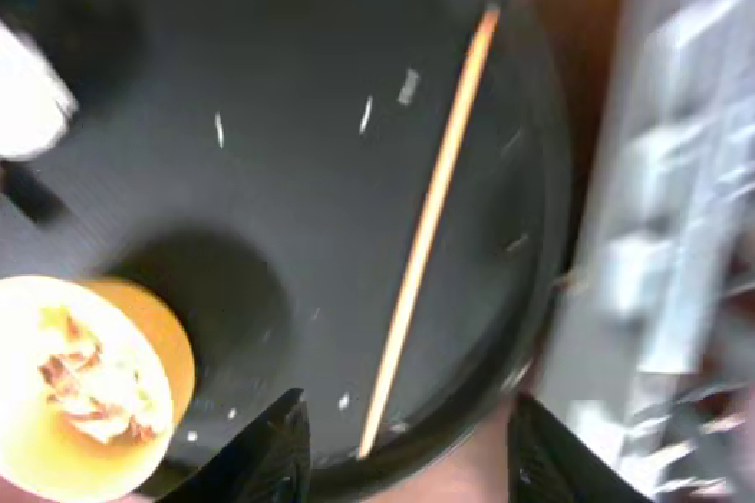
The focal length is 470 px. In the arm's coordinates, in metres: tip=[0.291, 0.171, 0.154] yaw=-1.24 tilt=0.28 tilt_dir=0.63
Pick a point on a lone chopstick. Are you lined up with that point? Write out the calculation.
Lone chopstick: pixel (427, 232)
Spot straight below the gripper: (428, 256)
Gap right in the image ≈ -0.001 m
Gap up in the image ≈ 0.014 m
Image right, in the arm's axes = (cos(yaw), sin(yaw)) = (cos(-1.24), sin(-1.24)) = (0.325, -0.946)
Image up, in the arm's axes = (-sin(yaw), cos(yaw)) = (0.946, 0.325)
Move = gap right · image right + gap up · image up = -0.001 · (0.325, -0.946) + 0.014 · (0.946, 0.325) = (0.013, 0.005) m
New position = tip + move = (0.291, 0.171) + (0.013, 0.005) = (0.304, 0.176) m
Distance to move = √(0.013² + 0.005²) = 0.014 m
Lined up (within 0.02 m)? 0.014 < 0.02, so yes
